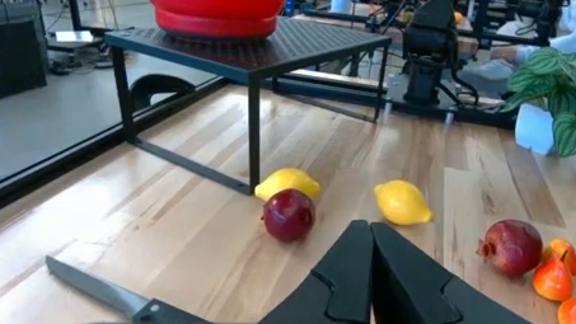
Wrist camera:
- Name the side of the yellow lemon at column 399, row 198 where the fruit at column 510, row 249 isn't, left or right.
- Left.
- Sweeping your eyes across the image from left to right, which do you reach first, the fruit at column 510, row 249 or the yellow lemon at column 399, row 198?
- The yellow lemon.
